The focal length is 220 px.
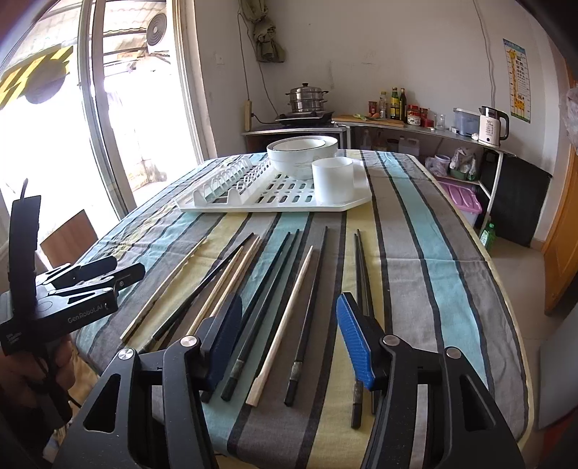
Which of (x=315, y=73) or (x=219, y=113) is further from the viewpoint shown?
(x=315, y=73)

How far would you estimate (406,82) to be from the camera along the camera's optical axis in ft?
3.661

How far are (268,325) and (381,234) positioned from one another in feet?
0.637

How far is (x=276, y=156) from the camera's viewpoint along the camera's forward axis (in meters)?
0.419

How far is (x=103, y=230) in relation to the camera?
0.875 metres

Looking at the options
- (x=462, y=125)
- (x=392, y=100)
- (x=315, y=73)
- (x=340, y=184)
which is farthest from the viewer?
(x=315, y=73)

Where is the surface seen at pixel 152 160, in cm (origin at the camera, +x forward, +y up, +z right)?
(272.1, 122.3, -201.3)

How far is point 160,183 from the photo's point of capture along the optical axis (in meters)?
3.005

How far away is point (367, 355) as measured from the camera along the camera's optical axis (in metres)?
0.070

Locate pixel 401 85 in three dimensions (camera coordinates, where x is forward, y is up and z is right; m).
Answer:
(1.151, 1.135, 0.822)

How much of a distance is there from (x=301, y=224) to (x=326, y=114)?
50.24 inches

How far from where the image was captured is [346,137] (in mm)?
1201

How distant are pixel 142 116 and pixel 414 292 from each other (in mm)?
3327

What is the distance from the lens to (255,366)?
0.531 feet

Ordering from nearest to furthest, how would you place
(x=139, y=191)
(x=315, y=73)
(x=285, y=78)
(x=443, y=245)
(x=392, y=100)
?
(x=443, y=245) < (x=392, y=100) < (x=315, y=73) < (x=285, y=78) < (x=139, y=191)

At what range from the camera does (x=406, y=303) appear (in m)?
0.193

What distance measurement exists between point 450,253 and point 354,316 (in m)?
0.233

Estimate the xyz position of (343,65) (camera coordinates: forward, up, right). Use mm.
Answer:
(1245, 1339, 425)

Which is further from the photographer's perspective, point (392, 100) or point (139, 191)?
point (139, 191)

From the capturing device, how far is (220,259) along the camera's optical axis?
0.282 meters

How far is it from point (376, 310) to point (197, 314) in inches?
7.09

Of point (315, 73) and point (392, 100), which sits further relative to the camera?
point (315, 73)
